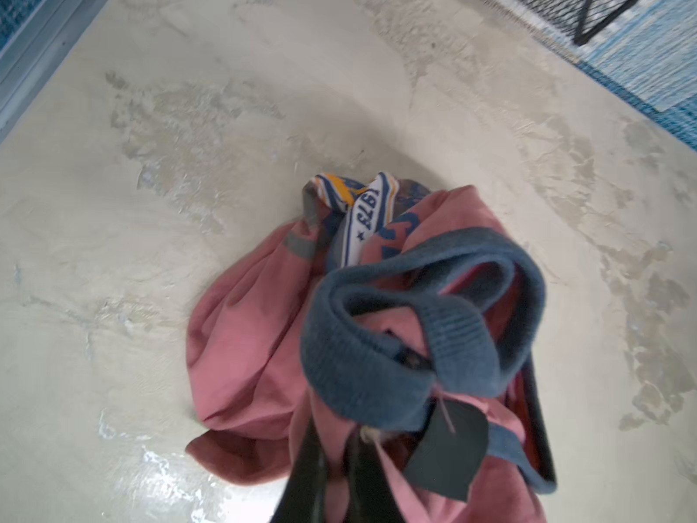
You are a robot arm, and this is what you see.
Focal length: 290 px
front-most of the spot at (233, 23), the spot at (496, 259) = spot at (496, 259)
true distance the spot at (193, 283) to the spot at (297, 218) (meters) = 0.09
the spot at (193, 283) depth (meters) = 0.21
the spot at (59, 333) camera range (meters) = 0.19
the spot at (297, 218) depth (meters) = 0.24
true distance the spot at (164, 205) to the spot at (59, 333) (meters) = 0.10
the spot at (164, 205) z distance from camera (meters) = 0.21
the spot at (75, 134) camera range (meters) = 0.20
